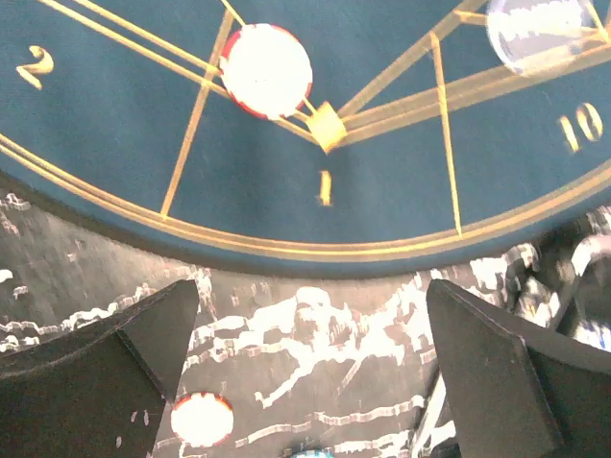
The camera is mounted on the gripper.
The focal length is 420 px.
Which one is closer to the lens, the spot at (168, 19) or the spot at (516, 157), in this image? Comparing how far the spot at (168, 19) and the spot at (516, 157) are from the camera, the nearer is the spot at (168, 19).
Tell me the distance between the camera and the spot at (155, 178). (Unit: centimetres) The camera is separated from the spot at (155, 178) by 20 centimetres.
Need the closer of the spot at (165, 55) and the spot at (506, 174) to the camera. Out of the spot at (165, 55) and the spot at (506, 174), closest to the camera is the spot at (165, 55).
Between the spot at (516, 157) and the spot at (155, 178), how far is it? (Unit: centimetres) The segment joining the spot at (155, 178) and the spot at (516, 157) has a length of 18 centimetres.
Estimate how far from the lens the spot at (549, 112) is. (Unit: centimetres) The spot at (549, 112) lies at roughly 20 centimetres from the camera.
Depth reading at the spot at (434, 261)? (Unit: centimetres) The spot at (434, 261) has a depth from the camera of 23 centimetres.
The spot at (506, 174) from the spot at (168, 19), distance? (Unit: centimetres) Going straight from the spot at (506, 174) to the spot at (168, 19) covers 18 centimetres.
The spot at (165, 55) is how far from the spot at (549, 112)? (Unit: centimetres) As the crow flies, the spot at (549, 112) to the spot at (165, 55) is 18 centimetres.
